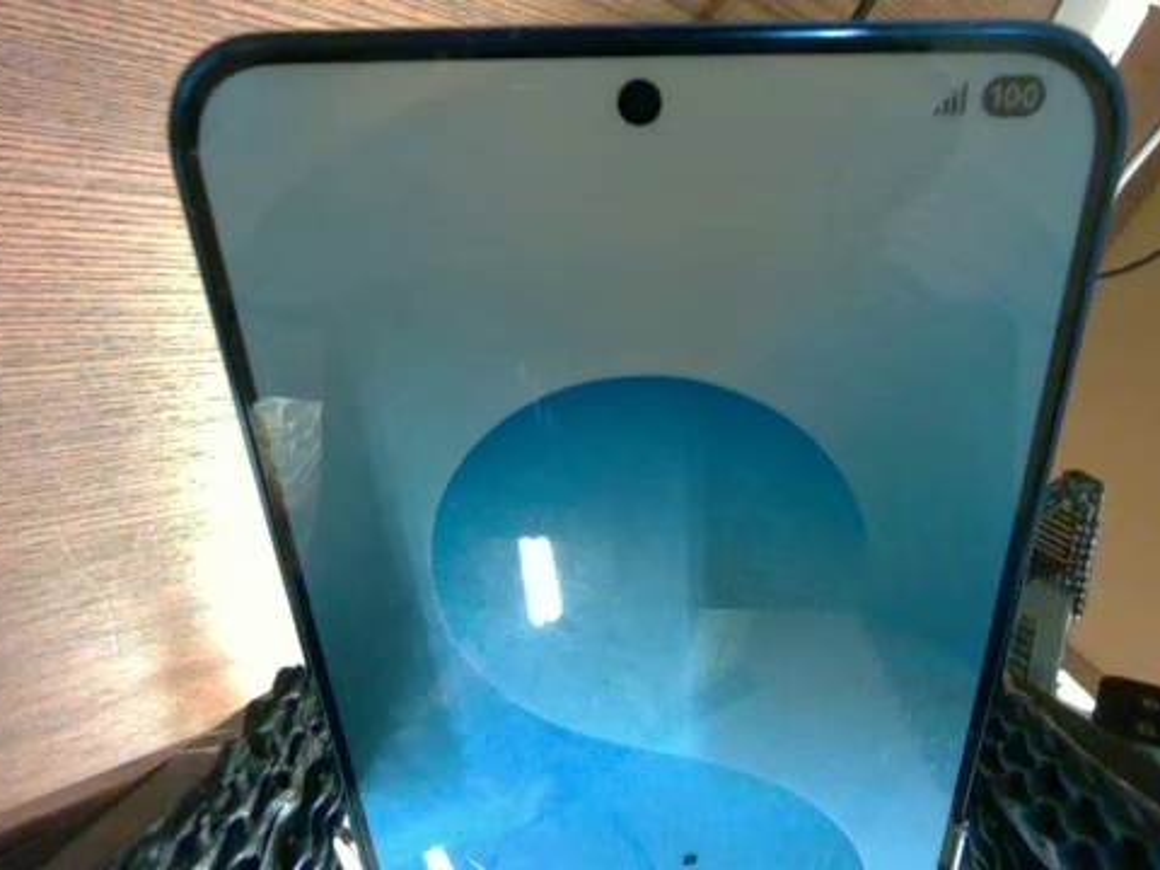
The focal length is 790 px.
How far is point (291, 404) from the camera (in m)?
0.075
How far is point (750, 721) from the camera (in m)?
0.091
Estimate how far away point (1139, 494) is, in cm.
78.8
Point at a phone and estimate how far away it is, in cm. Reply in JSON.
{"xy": [646, 276], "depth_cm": 6.9}
